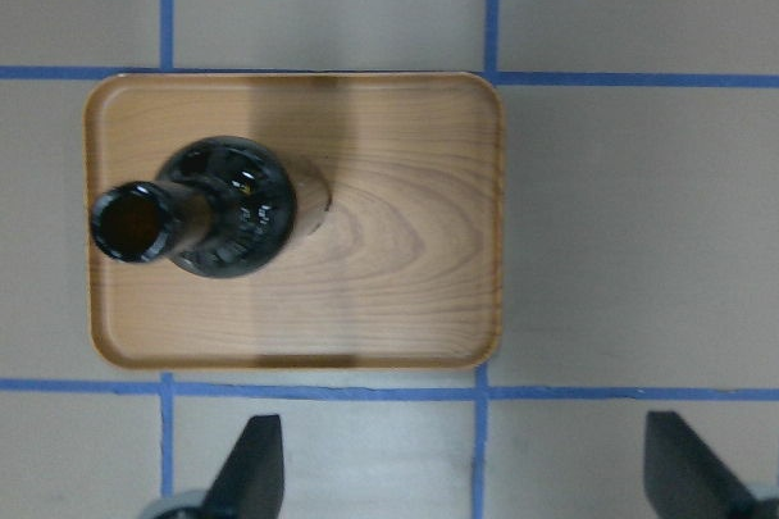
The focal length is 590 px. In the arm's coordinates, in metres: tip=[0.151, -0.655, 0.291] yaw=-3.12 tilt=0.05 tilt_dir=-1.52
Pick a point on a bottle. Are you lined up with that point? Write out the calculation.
Bottle: pixel (226, 204)
Spot straight below the gripper: (430, 269)
Gap right in the image ~ -0.094 m
Gap up in the image ~ 0.058 m
Image right, in the arm's axes = (cos(yaw), sin(yaw)) = (cos(-3.12), sin(-3.12)) = (-1.000, -0.022)
Image up, in the arm's axes = (-sin(yaw), cos(yaw)) = (0.022, -1.000)
Move = gap right * image right + gap up * image up = -0.094 * (-1.000, -0.022) + 0.058 * (0.022, -1.000) = (0.095, -0.056) m
Goal = tip + move = (0.151, -0.655) + (0.095, -0.056) = (0.246, -0.711) m
Distance to move = sqrt(0.095**2 + (-0.056)**2) = 0.110 m
Lined up (within 0.02 m)? 0.110 >= 0.02, so no
